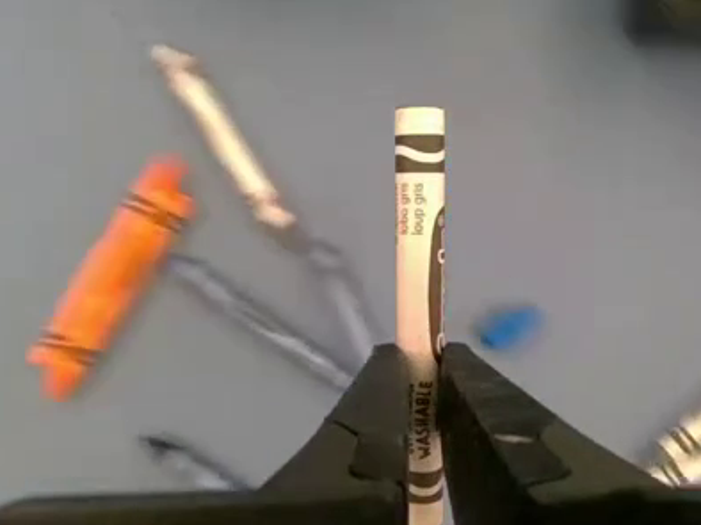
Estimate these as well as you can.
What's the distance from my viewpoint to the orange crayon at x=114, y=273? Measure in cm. 22 cm
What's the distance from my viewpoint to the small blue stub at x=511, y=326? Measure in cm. 22 cm
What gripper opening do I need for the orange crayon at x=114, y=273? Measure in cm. 2 cm
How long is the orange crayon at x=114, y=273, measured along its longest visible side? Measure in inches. 4 in
